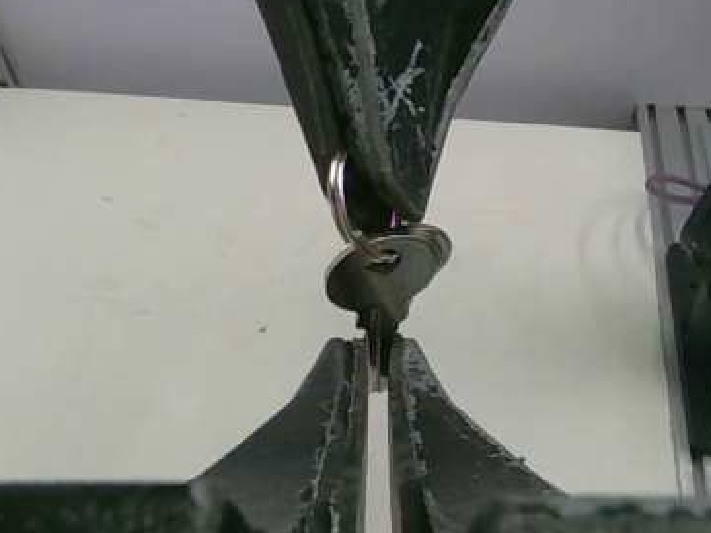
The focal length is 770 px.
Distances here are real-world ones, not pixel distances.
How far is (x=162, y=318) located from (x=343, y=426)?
549mm

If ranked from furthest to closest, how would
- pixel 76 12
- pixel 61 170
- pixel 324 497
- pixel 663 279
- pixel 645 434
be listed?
pixel 76 12 → pixel 61 170 → pixel 663 279 → pixel 645 434 → pixel 324 497

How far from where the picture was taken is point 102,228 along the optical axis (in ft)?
2.293

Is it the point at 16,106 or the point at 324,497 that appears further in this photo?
the point at 16,106

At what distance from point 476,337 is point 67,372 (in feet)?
1.036

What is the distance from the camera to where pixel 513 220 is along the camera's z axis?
67.9cm

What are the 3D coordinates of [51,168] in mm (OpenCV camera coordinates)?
(-300, -97, 760)

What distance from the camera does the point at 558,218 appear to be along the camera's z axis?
0.678 metres

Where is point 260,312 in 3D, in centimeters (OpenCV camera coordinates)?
(-7.7, 3.7, 62.1)

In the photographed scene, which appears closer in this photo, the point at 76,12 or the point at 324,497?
the point at 324,497

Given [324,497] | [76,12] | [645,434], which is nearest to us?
[324,497]

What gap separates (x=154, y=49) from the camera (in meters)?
0.848

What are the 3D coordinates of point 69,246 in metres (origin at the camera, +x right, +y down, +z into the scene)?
(-0.254, -0.018, 0.685)

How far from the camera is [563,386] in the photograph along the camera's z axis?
55.8 cm

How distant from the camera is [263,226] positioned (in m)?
0.688

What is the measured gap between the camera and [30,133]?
80.3 cm

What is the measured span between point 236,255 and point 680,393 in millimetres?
373

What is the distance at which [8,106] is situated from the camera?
0.838 metres

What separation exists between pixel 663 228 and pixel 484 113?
0.255 m

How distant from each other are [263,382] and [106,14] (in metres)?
0.481

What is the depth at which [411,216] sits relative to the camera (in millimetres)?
125

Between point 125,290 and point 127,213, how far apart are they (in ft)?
0.317

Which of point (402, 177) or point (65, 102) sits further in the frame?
point (65, 102)
